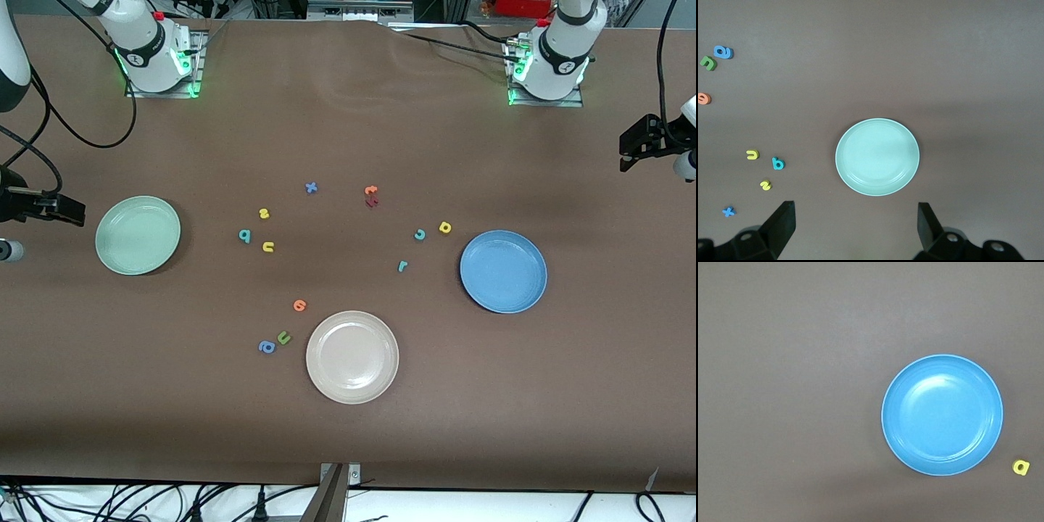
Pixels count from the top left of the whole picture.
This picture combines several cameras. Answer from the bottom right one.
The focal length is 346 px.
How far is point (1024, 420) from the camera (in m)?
0.58
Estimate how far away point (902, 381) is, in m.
0.56
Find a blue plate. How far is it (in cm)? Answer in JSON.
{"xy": [943, 416], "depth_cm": 57.5}
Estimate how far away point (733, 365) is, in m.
0.57
